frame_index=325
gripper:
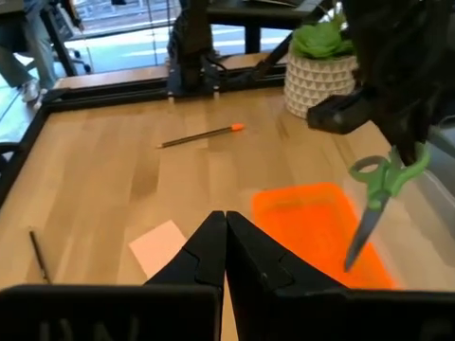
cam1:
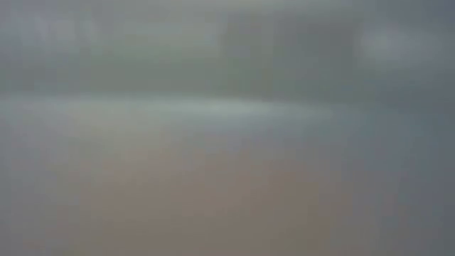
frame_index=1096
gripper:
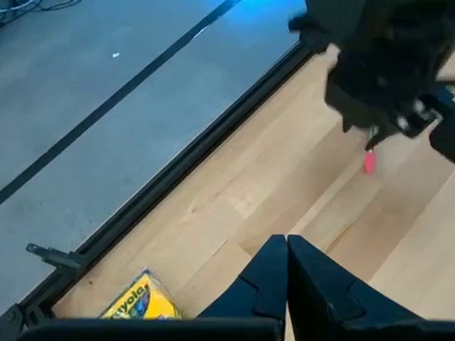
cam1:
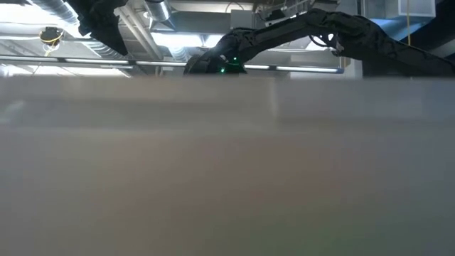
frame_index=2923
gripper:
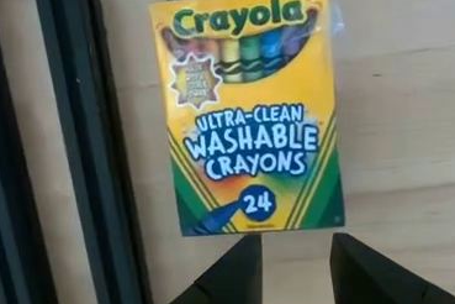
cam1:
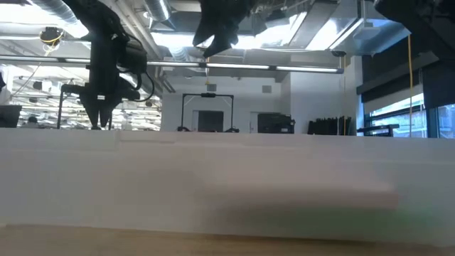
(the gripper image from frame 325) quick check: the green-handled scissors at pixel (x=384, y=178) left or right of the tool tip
Right
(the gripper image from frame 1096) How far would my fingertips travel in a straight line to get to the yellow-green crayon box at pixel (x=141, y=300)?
26.9 cm
